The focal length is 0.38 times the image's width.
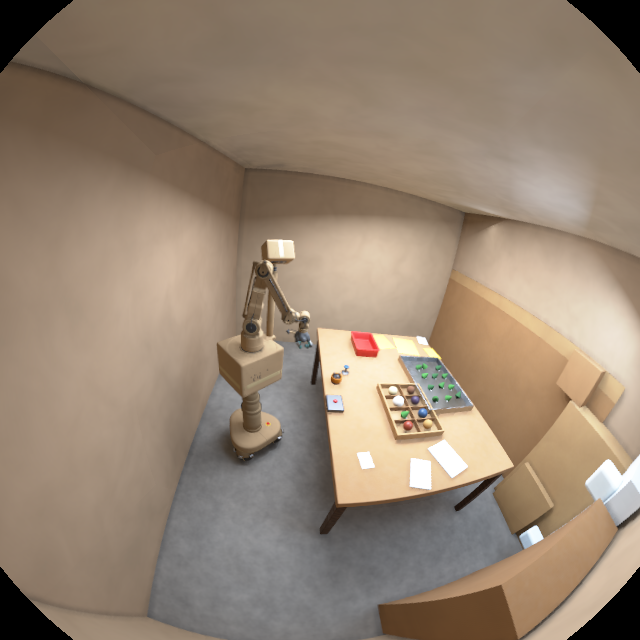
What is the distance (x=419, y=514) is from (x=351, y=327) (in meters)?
2.82

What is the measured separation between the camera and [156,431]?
126.9 cm

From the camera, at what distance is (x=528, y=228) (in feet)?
6.19

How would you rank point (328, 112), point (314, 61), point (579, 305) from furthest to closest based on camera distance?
1. point (579, 305)
2. point (328, 112)
3. point (314, 61)

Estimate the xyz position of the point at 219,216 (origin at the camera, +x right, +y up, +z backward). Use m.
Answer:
(-1.032, 1.063, -2.200)

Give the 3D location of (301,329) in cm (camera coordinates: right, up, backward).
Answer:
(-11.8, -6.1, -154.9)

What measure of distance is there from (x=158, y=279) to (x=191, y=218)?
24.09 inches

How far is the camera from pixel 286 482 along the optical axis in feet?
5.75

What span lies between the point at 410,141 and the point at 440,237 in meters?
2.60

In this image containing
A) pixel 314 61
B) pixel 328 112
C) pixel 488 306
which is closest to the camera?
pixel 314 61

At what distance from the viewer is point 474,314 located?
2.85 metres

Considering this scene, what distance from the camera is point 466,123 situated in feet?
2.03

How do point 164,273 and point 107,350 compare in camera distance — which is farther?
point 164,273

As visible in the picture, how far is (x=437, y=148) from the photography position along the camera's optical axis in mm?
1014

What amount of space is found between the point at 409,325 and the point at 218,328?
9.654ft

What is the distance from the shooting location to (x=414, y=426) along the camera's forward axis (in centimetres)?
153.8

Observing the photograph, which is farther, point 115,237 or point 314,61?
point 115,237

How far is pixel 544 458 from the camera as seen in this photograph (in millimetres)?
1209

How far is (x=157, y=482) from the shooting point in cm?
116.1

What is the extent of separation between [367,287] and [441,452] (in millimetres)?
2620

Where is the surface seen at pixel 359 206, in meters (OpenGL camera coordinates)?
(0.536, 1.539, -3.028)

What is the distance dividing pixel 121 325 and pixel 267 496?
1.66 metres

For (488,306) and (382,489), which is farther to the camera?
(488,306)
